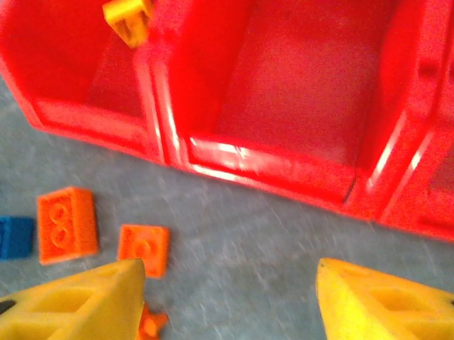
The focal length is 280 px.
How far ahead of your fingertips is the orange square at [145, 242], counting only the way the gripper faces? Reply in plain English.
Estimated 3.0 inches.
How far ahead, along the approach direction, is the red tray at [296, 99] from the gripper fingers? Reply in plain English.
4.9 inches in the pointing direction.
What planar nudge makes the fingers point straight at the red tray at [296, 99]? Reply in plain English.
Approximately 1.8 inches right and 1.2 inches up.
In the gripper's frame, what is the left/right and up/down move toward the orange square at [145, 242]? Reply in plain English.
Go 2.3 inches left and 2.2 inches down.
